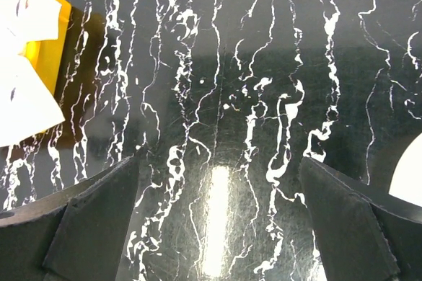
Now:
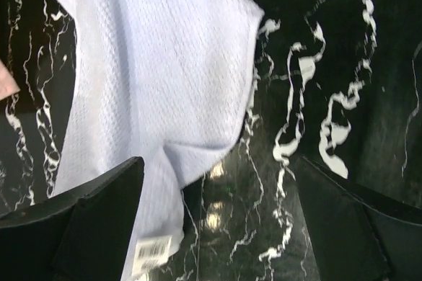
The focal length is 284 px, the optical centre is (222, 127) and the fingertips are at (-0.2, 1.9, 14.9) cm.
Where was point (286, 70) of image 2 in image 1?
[276, 112]
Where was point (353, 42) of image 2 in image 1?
[324, 93]
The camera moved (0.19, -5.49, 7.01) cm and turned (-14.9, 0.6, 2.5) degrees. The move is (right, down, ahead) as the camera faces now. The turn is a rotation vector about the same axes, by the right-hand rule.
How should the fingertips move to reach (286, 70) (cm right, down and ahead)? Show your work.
Same point in image 1: (276, 112)
Lens distortion: small
Corrected for the turn = (276, 112) rotated by (14.9, -0.6, -2.5) degrees = (273, 33)
Shift in y = 33 - 70 = -37 px
Pixels from centre = 33 - 127 = -94 px
Depth = (focal length * move down - pixels from centre * move ahead) / shift = (284 * (-5.49) - (-94) * 7.01) / (-37) = (-1559.16 - (-658.94)) / (-37) = -900.22 / (-37) = 24.3 cm
Right of the camera = (x - centre x) * depth / focal length = (286 - 222) * 24.3 / 284 = 5.5 cm
Down from the camera = (y - centre y) * depth / focal length = (70 - 127) * 24.3 / 284 = -4.9 cm
Offset = (right, down, depth) - fingertips = (5.5, -4.9, 24.3) - (-0.2, 1.9, 14.9) = (5.7, -6.8, 9.4) cm
Would closing now pinch that exact spot? no
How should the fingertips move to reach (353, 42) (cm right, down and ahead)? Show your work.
Same point in image 1: (324, 93)
Lens distortion: small
Corrected for the turn = (324, 93) rotated by (14.9, -0.6, -2.5) degrees = (324, 9)
Shift in y = 9 - 42 = -33 px
Pixels from centre = 9 - 127 = -118 px
Depth = (focal length * move down - pixels from centre * move ahead) / shift = (284 * (-5.49) - (-118) * 7.01) / (-33) = (-1559.16 - (-827.18)) / (-33) = -731.98 / (-33) = 22.2 cm
Right of the camera: about 10.4 cm
Down from the camera: about -6.8 cm
Offset = (right, down, depth) - fingertips = (10.4, -6.8, 22.2) - (-0.2, 1.9, 14.9) = (10.6, -8.7, 7.3) cm
Would closing now pinch that exact spot? no
